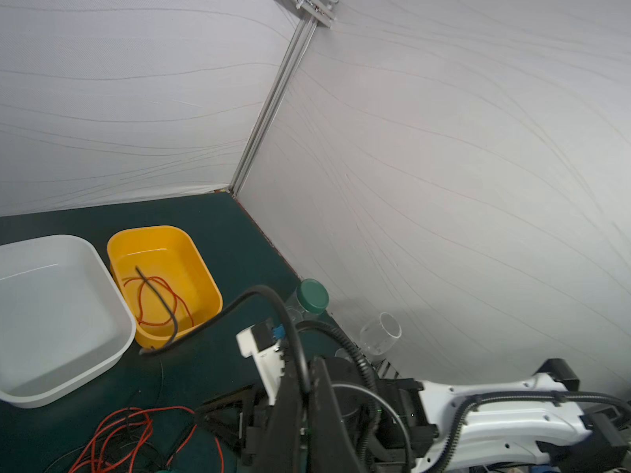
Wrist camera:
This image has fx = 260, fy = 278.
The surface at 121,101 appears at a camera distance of 50.4 cm.
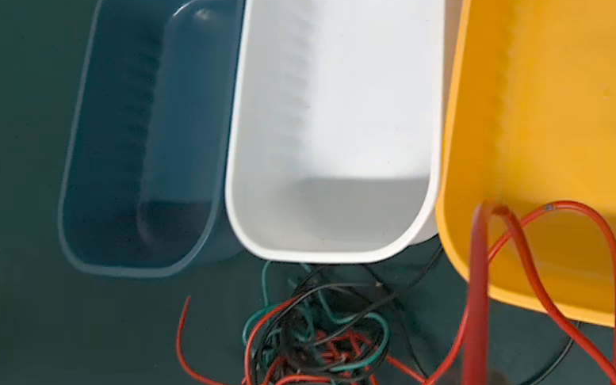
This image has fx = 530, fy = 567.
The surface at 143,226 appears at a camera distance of 53.9 cm.
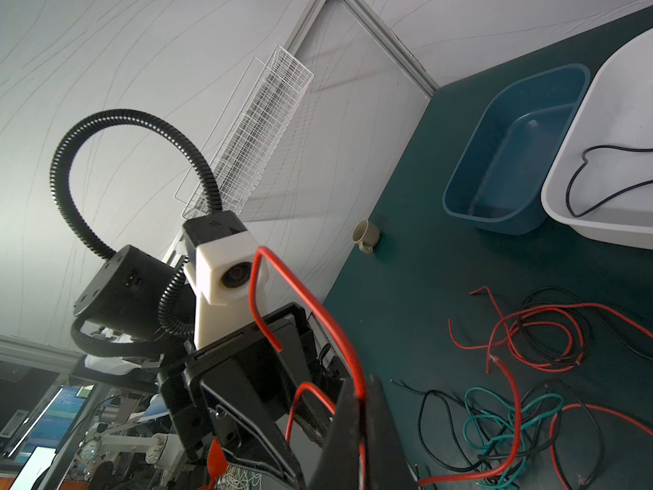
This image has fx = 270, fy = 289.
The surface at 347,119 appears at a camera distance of 76.9 cm.
